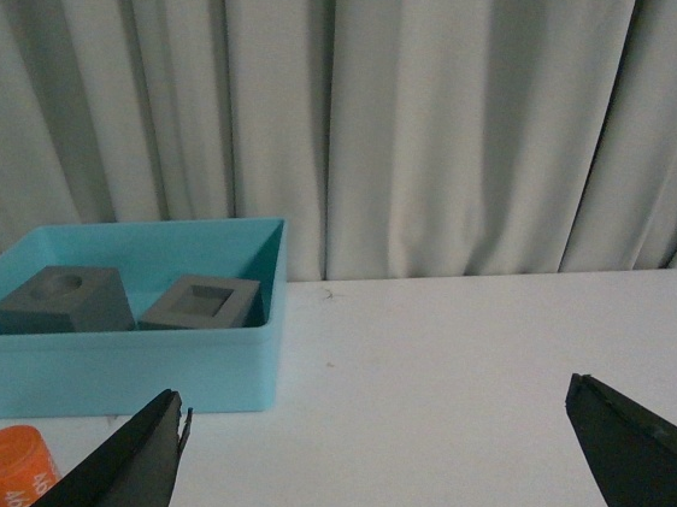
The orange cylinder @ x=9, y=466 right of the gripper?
No
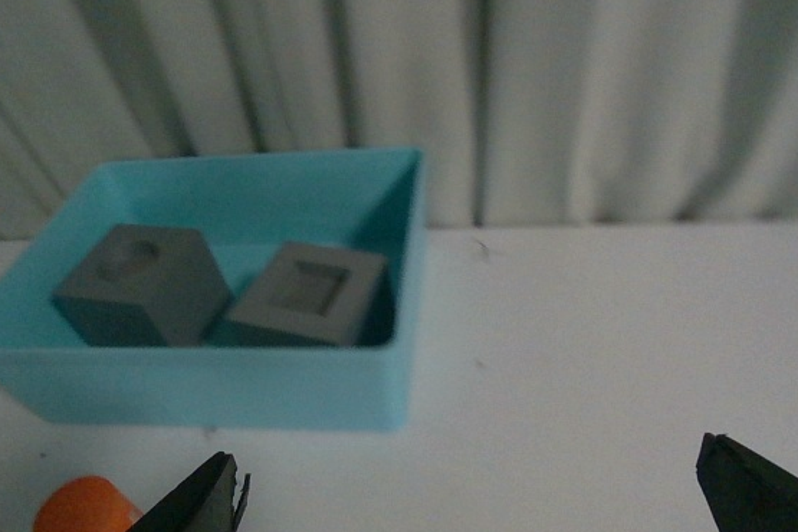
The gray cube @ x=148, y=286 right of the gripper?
No
